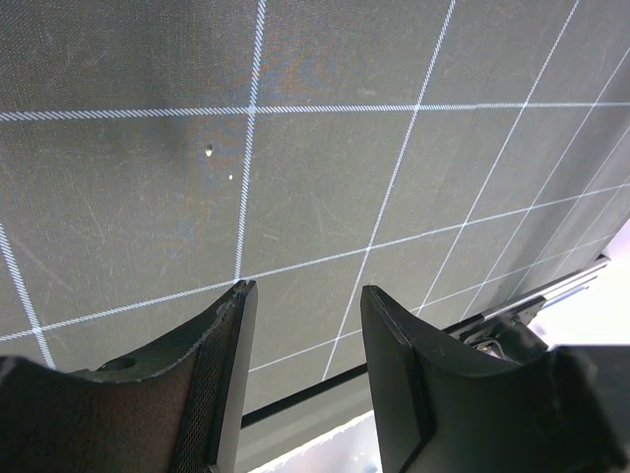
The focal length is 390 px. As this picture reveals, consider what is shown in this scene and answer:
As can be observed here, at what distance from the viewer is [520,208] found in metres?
0.385

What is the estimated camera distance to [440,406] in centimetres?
5.9

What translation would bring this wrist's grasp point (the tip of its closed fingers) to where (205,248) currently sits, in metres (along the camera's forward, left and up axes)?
(0.062, 0.057, 0.013)

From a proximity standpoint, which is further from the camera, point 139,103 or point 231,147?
point 231,147

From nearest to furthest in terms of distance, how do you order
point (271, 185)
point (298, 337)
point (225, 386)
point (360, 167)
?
point (225, 386) → point (271, 185) → point (360, 167) → point (298, 337)

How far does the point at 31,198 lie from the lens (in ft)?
0.494

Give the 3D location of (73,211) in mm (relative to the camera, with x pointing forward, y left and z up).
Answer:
(162, 103, 12)

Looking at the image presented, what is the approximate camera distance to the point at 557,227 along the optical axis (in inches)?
18.63

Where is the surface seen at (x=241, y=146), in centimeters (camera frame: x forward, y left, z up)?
(18.4, 3.5, 4.4)

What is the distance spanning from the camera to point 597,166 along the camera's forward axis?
16.46 inches

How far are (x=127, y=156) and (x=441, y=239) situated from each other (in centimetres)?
26.6

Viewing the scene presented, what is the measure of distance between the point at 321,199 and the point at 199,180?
0.077 metres

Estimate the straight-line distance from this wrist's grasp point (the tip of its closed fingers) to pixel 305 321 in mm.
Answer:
169

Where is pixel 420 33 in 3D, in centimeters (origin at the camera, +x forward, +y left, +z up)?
(19.6, -5.4, 10.5)

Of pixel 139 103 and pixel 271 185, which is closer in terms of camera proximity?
pixel 139 103

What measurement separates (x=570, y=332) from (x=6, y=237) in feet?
3.135

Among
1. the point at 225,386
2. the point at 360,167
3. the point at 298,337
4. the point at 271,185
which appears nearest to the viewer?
the point at 225,386

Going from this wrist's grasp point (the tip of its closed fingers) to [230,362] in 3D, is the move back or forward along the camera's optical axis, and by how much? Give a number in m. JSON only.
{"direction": "back", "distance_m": 0.044}

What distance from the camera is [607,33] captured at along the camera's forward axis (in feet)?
0.912

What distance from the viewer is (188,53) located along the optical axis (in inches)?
5.81

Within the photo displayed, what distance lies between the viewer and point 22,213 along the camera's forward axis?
152 millimetres

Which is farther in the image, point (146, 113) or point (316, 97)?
point (316, 97)

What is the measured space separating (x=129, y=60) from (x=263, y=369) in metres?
0.255

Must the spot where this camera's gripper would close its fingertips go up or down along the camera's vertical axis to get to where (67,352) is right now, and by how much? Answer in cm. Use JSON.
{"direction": "down", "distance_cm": 4.3}

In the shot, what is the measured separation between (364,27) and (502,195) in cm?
23.3

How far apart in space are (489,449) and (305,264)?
8.55 inches

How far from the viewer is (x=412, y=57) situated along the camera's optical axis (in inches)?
7.99
